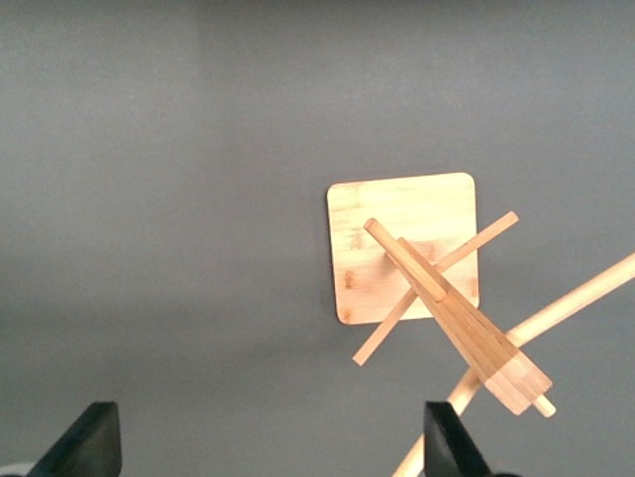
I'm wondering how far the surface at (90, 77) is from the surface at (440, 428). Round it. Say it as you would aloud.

Fifty-five centimetres.

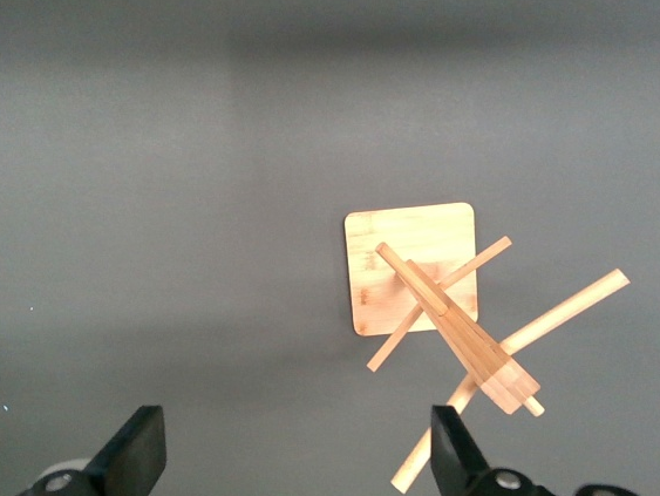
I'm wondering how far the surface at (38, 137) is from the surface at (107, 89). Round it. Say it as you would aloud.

Eleven centimetres.

